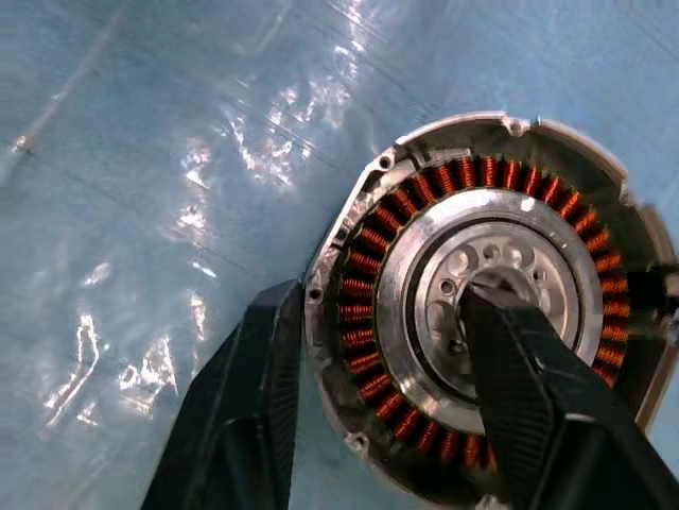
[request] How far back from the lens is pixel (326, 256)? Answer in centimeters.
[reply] about 10.4 centimeters
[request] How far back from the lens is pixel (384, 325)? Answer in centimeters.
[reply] about 10.1 centimeters
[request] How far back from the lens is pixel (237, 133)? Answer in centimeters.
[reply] about 11.1 centimeters
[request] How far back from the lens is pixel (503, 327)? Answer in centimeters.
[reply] about 7.8 centimeters
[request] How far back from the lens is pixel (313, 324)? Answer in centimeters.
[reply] about 10.3 centimeters
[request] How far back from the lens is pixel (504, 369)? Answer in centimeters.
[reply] about 7.6 centimeters
